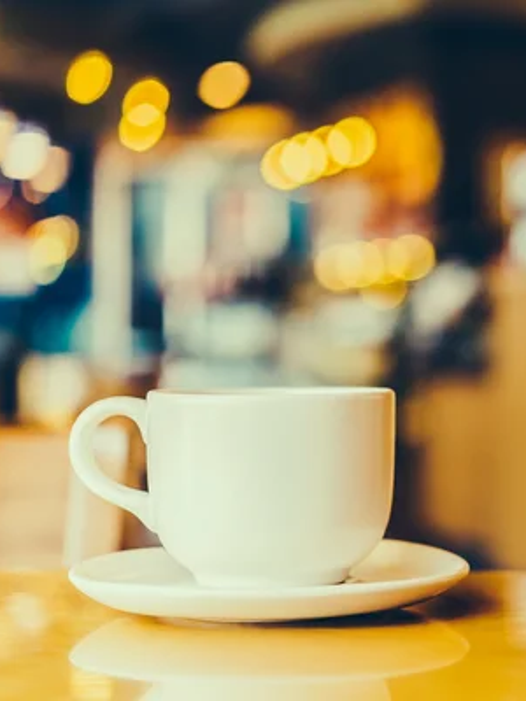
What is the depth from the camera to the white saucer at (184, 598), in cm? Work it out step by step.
Opposite edges: (75, 585), (469, 573)
True span parallel to the image plane ≈ 13.5 cm
Span in the image = √((469 - 75)² + (585 - 573)²) = 394 px
Focal length ≈ 2690 px
Depth = focal length × true span / span in the image = 2690 × 13.5 / 394 = 92.2 cm
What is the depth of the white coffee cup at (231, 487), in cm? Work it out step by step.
Opposite edges: (69, 461), (393, 461)
True span parallel to the image plane ≈ 11.2 cm
Span in the image = 393 - 69 = 324 px
Depth = focal length × true span / span in the image = 2690 × 11.2 / 324 = 93.0 cm
